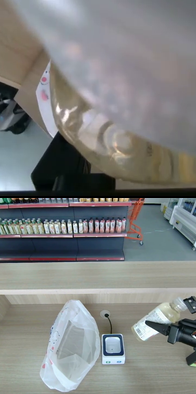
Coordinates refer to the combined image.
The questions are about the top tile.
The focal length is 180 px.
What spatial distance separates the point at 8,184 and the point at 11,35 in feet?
5.347

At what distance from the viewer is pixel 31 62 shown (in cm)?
80.5

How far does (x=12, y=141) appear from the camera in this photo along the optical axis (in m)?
2.107

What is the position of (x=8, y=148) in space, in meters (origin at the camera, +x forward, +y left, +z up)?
(2.104, 0.962, -0.551)

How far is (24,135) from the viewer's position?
79.16 inches

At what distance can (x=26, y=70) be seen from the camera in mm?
811

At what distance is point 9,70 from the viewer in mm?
775

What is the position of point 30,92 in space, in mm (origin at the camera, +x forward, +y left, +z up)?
(729, 255, 22)

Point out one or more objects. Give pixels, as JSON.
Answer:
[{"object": "bottle", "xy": [131, 147]}]

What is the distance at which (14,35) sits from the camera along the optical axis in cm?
73.1

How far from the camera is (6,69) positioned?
77.0cm

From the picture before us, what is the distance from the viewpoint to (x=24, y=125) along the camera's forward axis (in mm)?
1993
